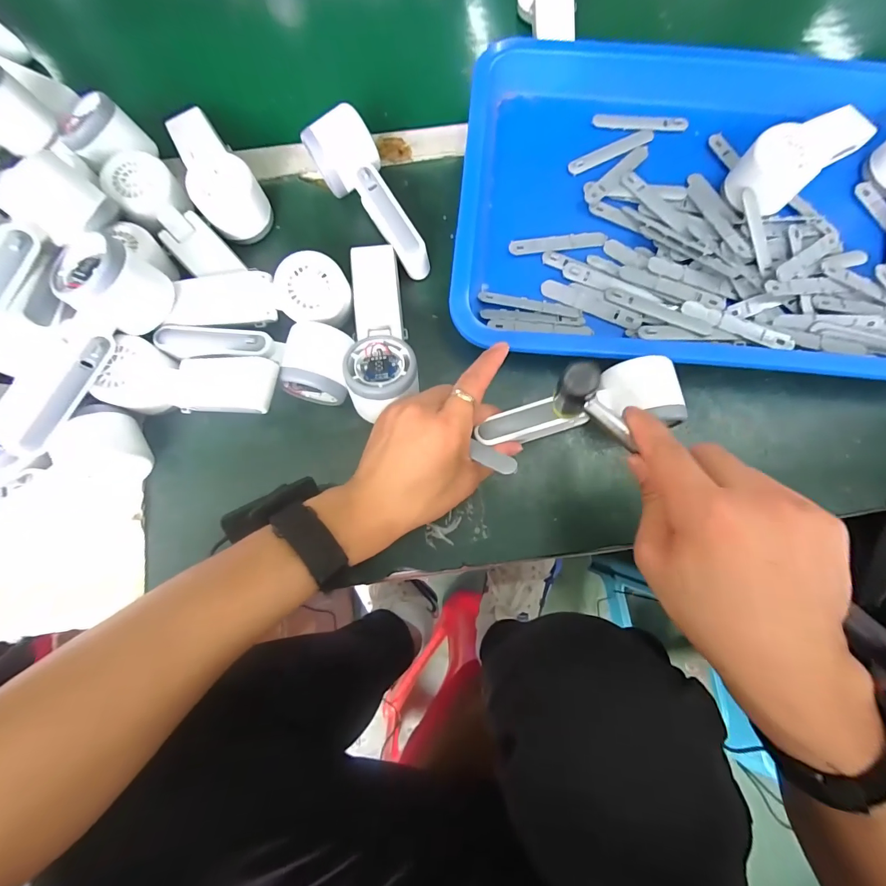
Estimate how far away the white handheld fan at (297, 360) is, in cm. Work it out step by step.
Opposite edges: (158, 330), (348, 393)
True span ≈ 17.1 cm
Span in pixels = √((348 − 158)² + (393 − 330)²) = 200 px
Focal length ≈ 390 px
Distance = focal length × true span ÷ span in pixels = 390 × 17.1 ÷ 200 = 33.3 cm
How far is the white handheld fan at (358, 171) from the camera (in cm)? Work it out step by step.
Opposite edges: (324, 115), (417, 281)
True span ≈ 17.5 cm
Span in pixels = √((417 − 324)² + (281 − 115)²) = 190 px
Distance = focal length × true span ÷ span in pixels = 390 × 17.5 ÷ 190 = 35.9 cm
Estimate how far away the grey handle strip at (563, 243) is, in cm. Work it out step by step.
Opposite edges: (508, 249), (606, 238)
True span ≈ 9.5 cm
Span in pixels = √((606 − 508)² + (249 − 238)²) = 99 px
Distance = focal length × true span ÷ span in pixels = 390 × 9.5 ÷ 99 = 37.4 cm
